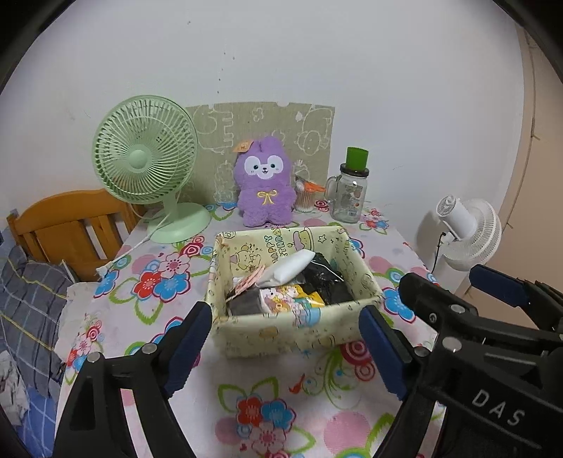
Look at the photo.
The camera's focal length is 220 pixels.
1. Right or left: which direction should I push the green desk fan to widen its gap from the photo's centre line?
Left.
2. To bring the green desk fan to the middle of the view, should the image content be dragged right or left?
Right.
